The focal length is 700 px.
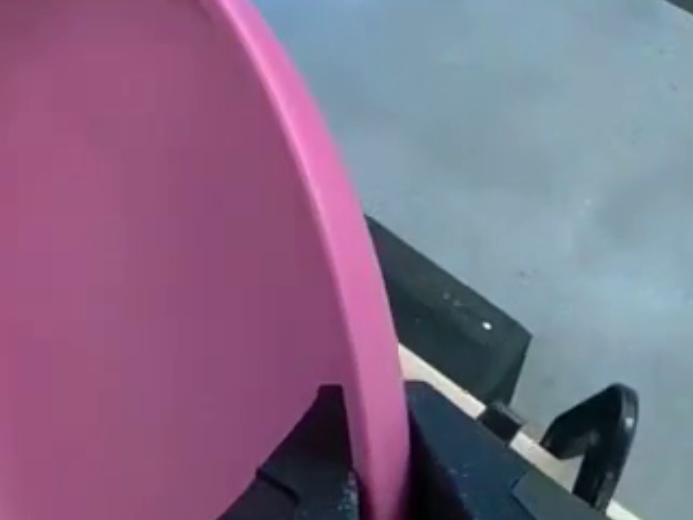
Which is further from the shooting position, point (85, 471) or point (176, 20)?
point (85, 471)

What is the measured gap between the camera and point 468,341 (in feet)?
2.511

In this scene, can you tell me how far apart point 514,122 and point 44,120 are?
1400 mm

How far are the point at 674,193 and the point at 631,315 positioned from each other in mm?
278

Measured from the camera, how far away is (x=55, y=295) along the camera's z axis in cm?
15.9

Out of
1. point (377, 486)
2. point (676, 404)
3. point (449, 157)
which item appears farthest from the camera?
point (449, 157)

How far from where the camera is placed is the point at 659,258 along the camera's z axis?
135.3cm

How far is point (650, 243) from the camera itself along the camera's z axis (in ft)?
4.477

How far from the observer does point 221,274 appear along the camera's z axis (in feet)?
0.407

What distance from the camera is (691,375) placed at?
1.262 metres

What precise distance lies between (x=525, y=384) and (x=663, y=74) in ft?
2.467

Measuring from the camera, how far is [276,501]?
0.067 m

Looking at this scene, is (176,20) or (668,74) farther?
(668,74)

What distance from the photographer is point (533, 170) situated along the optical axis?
142.5cm

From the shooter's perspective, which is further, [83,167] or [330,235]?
[83,167]

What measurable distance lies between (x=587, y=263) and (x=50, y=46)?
4.280 ft

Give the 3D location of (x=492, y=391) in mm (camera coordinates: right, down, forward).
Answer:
(154, 139, 748)

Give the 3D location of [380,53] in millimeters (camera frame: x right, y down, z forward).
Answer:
(69, -441, 1536)

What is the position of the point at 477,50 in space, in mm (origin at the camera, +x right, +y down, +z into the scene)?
(277, -444, 1544)

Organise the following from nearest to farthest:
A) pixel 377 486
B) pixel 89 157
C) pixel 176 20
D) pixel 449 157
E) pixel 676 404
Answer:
pixel 377 486
pixel 176 20
pixel 89 157
pixel 676 404
pixel 449 157

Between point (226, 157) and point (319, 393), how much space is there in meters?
0.043

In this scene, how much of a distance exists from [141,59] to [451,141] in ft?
4.448

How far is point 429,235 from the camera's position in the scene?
136.0cm
